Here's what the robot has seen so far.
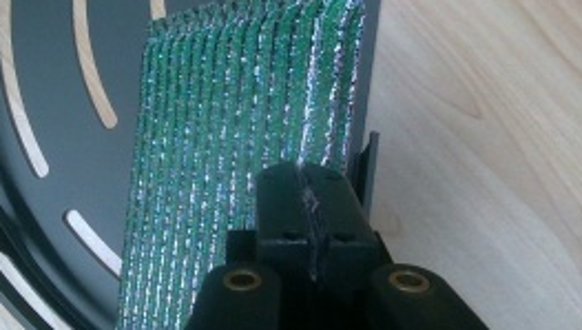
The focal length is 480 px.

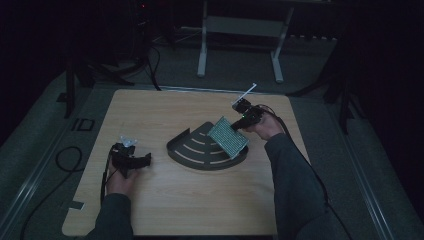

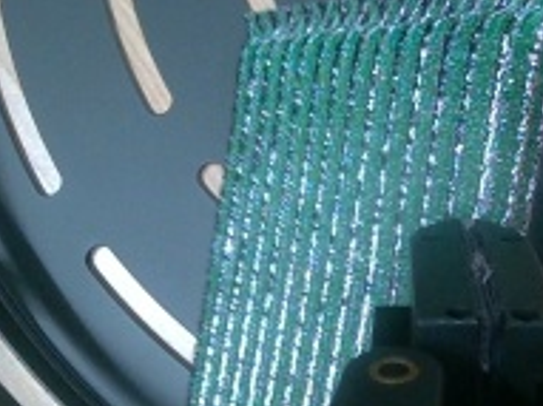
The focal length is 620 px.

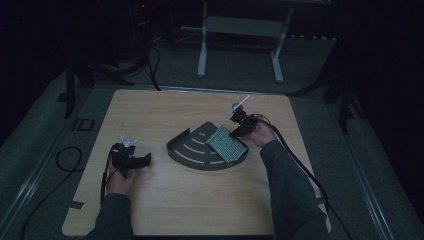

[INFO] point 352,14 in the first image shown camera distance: 4.3 in
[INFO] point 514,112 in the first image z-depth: 9.0 in
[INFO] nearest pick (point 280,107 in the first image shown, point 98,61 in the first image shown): point 280,107 in the first image shown
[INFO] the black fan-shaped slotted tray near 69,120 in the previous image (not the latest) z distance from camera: 7.9 in
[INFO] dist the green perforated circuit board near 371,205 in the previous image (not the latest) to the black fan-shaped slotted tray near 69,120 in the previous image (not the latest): 4.3 in
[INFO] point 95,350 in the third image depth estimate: 7.4 in
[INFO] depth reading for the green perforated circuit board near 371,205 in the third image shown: 5.2 in
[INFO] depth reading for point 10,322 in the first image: 8.2 in
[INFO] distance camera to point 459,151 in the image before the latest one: 4.5 in
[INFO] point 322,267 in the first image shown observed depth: 3.1 in
